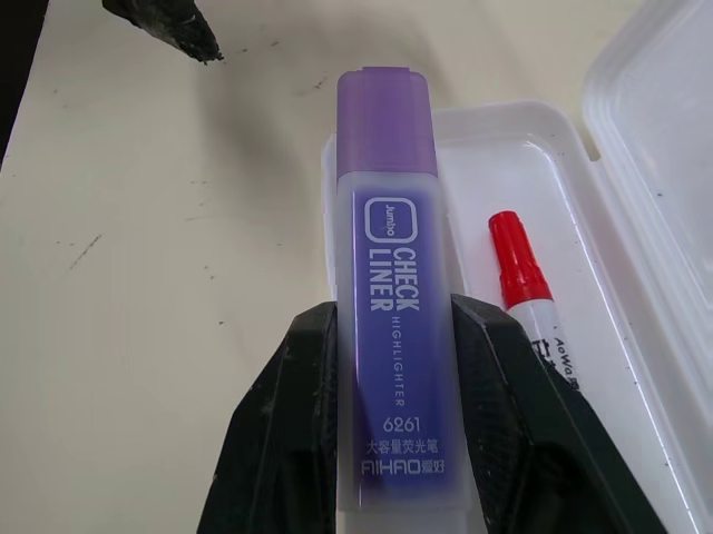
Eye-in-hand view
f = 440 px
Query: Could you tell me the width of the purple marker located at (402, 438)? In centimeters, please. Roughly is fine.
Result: 2 cm.
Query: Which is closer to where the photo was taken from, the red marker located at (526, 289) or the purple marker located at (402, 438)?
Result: The purple marker.
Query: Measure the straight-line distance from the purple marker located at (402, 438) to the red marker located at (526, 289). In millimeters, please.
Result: 74 mm.
